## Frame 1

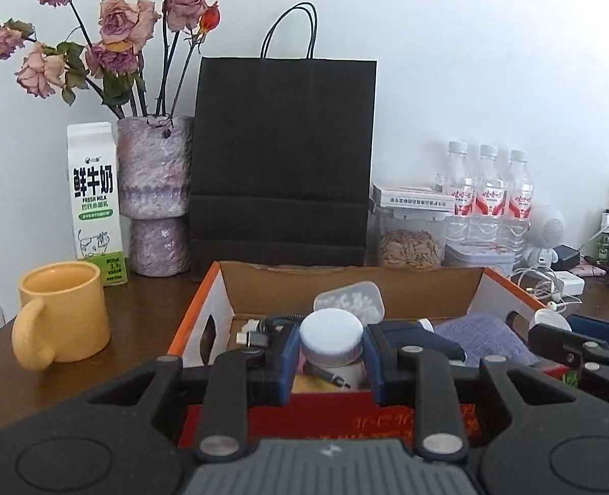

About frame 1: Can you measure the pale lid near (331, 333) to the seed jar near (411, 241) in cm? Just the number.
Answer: 44.3
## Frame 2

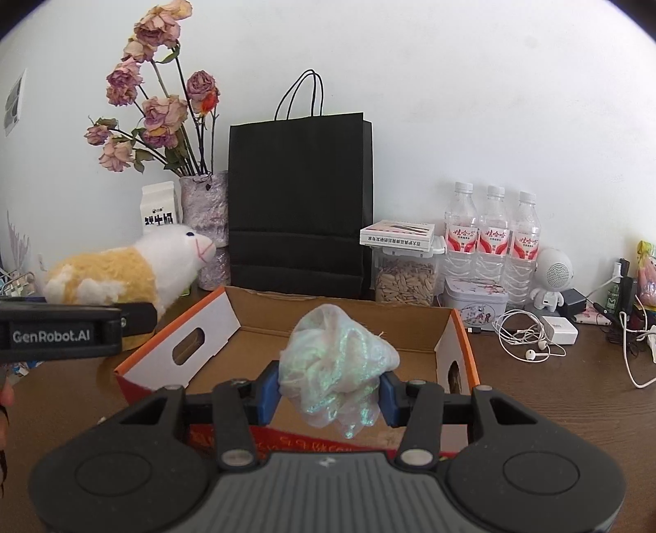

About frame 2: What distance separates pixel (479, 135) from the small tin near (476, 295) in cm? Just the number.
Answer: 29.8
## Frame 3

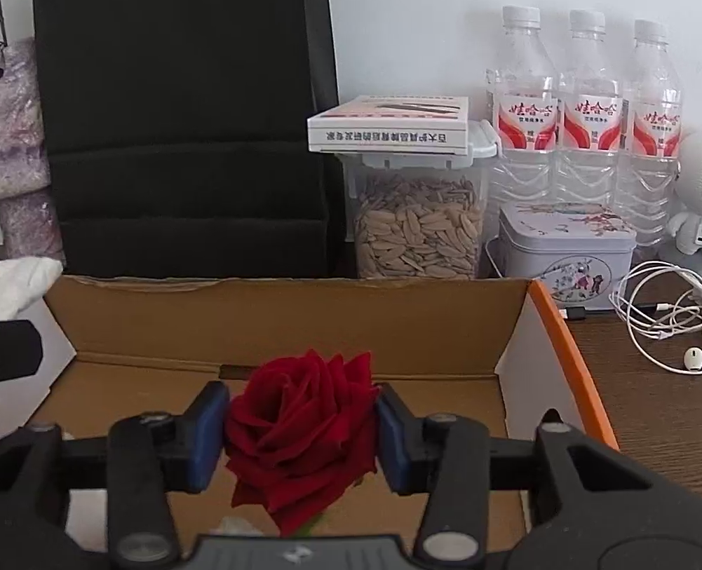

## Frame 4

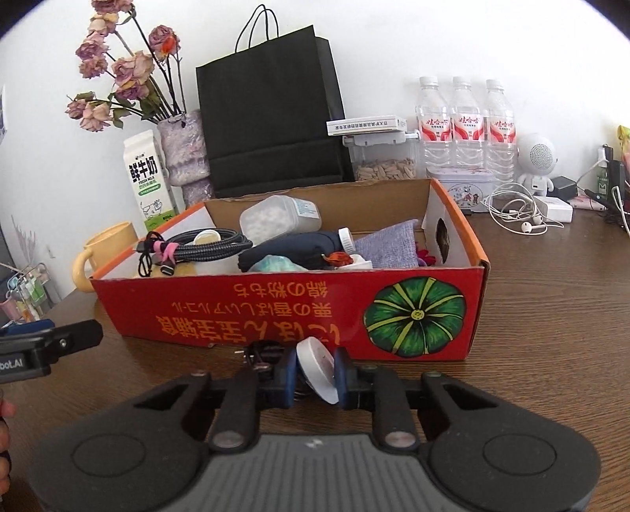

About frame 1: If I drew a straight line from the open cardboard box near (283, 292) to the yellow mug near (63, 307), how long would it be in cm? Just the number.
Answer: 24.1
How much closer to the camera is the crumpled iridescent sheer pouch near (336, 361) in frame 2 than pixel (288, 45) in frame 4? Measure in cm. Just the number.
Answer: 23.5
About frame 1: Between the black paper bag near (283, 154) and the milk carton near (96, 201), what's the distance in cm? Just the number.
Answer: 27.3
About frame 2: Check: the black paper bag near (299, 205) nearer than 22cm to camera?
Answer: no
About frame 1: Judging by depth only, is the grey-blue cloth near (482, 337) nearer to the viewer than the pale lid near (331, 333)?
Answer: no
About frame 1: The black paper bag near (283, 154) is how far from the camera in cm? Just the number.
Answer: 51.9
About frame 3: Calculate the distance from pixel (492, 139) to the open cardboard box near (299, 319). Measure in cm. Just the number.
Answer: 20.0
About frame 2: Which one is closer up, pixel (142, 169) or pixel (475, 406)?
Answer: pixel (475, 406)
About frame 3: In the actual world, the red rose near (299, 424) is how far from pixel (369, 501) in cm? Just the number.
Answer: 14.6
